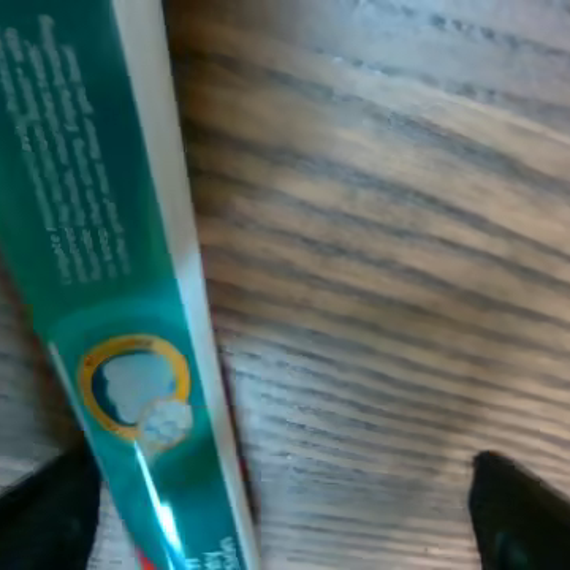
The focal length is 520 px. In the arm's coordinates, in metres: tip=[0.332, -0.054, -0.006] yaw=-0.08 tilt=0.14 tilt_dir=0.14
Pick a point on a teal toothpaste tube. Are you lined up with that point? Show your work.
Teal toothpaste tube: pixel (45, 70)
Going straight down, the gripper lands at: (280, 452)
Error right in the image ≈ -0.028 m
Error up in the image ≈ 0.068 m
Image right, in the arm's axes = (cos(yaw), sin(yaw)) = (cos(-0.08), sin(-0.08)) = (0.997, -0.080)
Image up, in the arm's axes = (-sin(yaw), cos(yaw)) = (0.080, 0.997)
Move = error right × image right + error up × image up = -0.028 × (0.997, -0.080) + 0.068 × (0.080, 0.997) = (-0.022, 0.070) m
Target = tip + move = (0.332, -0.054) + (-0.022, 0.070) = (0.310, 0.016) m
Distance to move = √((-0.022)² + 0.070²) = 0.073 m
Lined up (within 0.02 m)? 0.073 ≥ 0.02, so no
